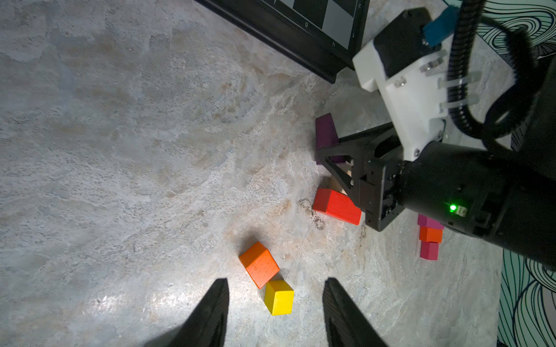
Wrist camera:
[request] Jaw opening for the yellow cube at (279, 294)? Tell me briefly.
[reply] About 3.4cm across.
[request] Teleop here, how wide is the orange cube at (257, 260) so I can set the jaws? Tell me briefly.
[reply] 2.9cm, roughly.
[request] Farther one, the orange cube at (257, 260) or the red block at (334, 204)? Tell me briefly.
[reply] The red block lies farther out.
